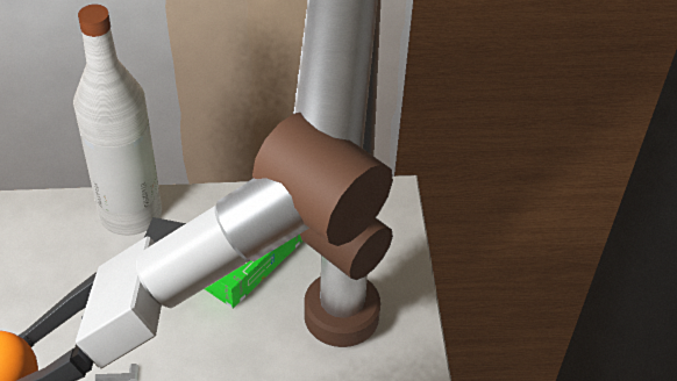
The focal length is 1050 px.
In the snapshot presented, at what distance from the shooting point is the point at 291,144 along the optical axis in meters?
0.683

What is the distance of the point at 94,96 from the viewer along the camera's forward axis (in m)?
1.085

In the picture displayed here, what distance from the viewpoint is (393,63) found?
1.445 metres

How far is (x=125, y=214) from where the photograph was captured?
120.7 centimetres

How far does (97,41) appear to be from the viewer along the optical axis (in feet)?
3.425

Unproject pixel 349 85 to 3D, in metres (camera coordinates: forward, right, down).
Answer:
(0.704, 0.007, -0.070)

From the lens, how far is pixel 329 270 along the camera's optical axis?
107.1 cm

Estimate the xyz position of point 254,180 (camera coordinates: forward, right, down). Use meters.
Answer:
(0.701, -0.057, -0.007)

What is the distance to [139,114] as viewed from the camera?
1115mm

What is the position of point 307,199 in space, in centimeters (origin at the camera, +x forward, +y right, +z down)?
(67.2, -2.0, 0.6)

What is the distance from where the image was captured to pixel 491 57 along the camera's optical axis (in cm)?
262.6

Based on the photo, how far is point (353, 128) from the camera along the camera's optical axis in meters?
0.697
